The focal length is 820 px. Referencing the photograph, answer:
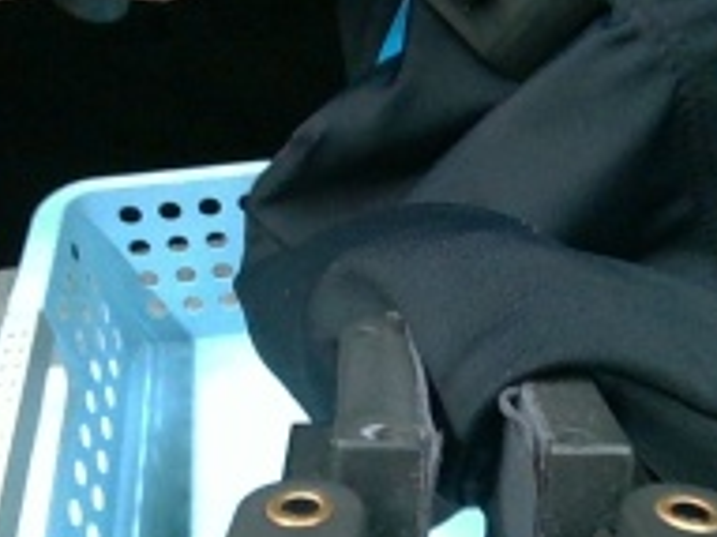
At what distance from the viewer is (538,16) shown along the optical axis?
152 mm

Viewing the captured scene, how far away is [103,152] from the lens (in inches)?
40.61

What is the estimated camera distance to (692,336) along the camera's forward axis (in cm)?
9.0

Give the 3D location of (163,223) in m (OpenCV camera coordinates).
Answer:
(-0.074, -0.017, 0.314)

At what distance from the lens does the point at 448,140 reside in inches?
6.75

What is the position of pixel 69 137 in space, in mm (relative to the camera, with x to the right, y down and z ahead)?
(-355, -161, 1019)

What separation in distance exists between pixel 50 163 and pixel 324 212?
3.104 feet

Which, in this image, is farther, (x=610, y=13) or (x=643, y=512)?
(x=610, y=13)

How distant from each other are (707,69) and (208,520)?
22.5 centimetres

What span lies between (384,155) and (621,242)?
0.053 meters

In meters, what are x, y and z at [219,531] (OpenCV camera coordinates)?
(-0.050, 0.094, 0.287)

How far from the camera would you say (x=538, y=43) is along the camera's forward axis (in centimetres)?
15.5

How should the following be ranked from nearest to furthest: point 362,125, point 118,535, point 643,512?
point 643,512 → point 362,125 → point 118,535

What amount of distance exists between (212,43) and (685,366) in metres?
0.914

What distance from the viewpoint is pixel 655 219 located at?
6.06 inches

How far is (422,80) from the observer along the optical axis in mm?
168

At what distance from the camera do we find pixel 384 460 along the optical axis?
0.071 m

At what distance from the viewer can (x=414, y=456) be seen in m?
0.071

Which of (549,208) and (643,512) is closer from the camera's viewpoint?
(643,512)

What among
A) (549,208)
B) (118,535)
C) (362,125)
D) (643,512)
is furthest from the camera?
(118,535)

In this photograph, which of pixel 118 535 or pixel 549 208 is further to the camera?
pixel 118 535

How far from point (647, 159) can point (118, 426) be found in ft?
0.753
